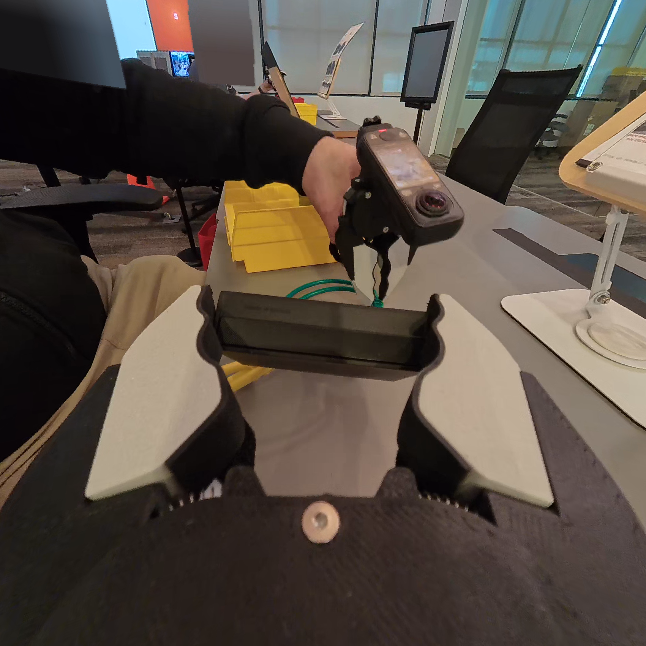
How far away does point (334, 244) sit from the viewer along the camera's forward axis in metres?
0.330

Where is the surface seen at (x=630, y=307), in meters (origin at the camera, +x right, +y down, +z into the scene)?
(0.429, -0.024, 0.432)

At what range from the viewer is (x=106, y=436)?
0.216 ft

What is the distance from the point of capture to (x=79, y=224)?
1.697 feet

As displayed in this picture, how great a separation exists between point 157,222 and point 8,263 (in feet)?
8.227

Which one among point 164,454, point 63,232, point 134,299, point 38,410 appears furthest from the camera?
point 134,299

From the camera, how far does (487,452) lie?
0.215ft

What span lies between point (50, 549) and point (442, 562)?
61 millimetres

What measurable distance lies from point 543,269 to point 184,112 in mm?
574

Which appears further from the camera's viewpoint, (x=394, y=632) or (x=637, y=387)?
(x=637, y=387)

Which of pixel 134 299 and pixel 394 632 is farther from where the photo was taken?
pixel 134 299

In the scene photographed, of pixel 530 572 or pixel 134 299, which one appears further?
pixel 134 299

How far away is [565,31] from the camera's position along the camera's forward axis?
417.0 cm

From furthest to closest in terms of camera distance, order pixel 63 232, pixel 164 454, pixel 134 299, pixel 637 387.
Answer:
pixel 134 299, pixel 63 232, pixel 637 387, pixel 164 454

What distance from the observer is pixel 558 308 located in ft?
1.380

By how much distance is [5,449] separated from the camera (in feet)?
0.792

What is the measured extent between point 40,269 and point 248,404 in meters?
0.228

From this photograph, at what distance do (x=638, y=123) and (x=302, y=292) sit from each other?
43.0 cm

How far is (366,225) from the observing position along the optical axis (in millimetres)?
286

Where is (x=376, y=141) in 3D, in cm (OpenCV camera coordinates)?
(4.3, -14.6, 24.0)

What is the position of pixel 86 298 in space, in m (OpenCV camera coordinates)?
(-0.258, -0.028, 0.331)

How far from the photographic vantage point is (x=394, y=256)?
32.6 cm

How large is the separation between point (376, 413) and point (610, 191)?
0.331 meters
